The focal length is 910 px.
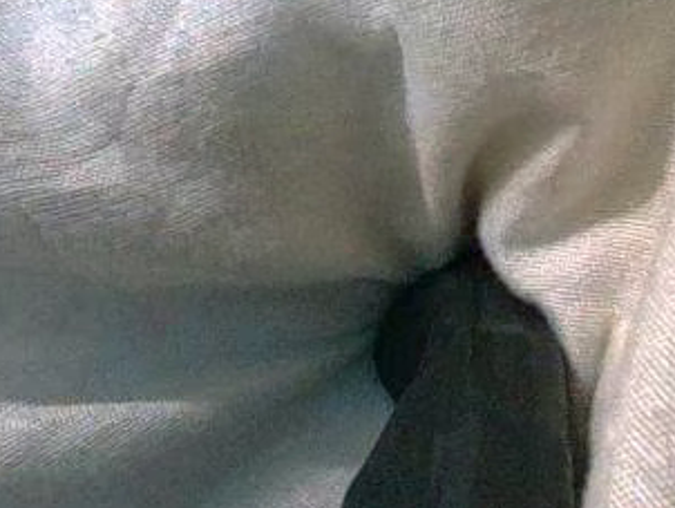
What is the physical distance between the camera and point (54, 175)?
74mm

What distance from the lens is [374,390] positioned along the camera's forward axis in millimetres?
92

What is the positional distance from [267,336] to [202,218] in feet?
0.058

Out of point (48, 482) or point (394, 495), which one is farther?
point (48, 482)

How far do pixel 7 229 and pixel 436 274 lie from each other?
0.115 feet

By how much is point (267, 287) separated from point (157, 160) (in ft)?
0.057

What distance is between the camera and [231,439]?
90mm

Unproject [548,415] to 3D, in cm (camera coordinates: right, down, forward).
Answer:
(1.5, 1.1, 6.3)

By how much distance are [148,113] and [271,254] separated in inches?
0.62

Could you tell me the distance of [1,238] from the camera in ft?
0.261

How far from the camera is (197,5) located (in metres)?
0.069

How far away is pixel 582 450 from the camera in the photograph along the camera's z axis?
6.5 centimetres

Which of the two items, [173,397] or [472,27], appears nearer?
[472,27]

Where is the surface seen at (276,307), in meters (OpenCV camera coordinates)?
(-0.005, 0.005, 0.087)

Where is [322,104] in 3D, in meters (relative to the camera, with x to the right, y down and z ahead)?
(-0.001, -0.012, 0.071)

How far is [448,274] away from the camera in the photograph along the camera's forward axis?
0.079m

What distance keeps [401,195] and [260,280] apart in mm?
15

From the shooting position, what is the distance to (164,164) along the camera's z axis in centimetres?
7.2

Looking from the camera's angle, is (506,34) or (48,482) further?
(48,482)

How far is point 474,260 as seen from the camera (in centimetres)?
7.8
